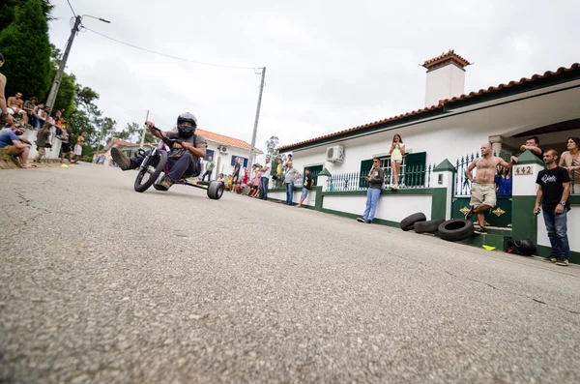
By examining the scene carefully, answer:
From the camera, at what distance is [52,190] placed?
3.13m

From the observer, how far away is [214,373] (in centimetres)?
64

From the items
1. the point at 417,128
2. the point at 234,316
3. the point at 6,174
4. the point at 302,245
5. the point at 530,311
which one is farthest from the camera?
the point at 417,128

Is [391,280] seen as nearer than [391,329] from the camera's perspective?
No

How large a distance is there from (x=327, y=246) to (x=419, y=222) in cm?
485

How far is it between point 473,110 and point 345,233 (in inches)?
260

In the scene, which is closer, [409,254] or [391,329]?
[391,329]

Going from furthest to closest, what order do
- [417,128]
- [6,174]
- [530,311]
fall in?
[417,128] → [6,174] → [530,311]

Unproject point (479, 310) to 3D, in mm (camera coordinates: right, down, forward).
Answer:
(996, 618, 1372)

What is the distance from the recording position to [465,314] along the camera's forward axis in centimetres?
127

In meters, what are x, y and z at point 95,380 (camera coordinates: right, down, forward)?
(-0.41, 0.40, 0.55)

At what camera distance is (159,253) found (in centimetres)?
149

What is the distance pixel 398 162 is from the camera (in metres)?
8.12

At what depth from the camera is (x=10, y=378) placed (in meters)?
0.50

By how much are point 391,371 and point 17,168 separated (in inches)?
330

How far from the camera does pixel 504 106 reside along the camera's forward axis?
23.0 feet

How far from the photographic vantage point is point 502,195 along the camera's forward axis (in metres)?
6.14

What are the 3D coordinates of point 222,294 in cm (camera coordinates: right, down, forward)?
(-28, 43, 110)

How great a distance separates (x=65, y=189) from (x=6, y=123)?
467 cm

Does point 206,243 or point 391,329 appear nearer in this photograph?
point 391,329

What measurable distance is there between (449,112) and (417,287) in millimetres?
7977

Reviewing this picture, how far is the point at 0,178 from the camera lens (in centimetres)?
360

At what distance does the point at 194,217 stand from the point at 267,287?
6.06ft
